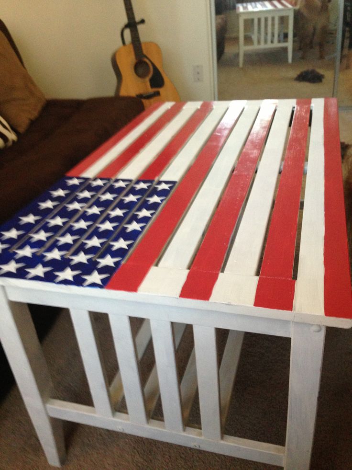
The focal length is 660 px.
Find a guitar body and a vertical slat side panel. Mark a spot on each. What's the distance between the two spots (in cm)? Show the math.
Guitar body: pixel (144, 74), depth ≈ 386.4 cm
Vertical slat side panel: pixel (207, 381), depth ≈ 159.0 cm
Difference across the image ≈ 130.7 cm
Depth difference = 386.4 − 159.0 = 227.4 cm
Total distance = √(difference across the image² + depth difference²) = √(130.7² + 227.4²) = 262.3 cm
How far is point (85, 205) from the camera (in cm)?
186.1
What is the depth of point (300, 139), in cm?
216.6
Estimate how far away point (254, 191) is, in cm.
183.4
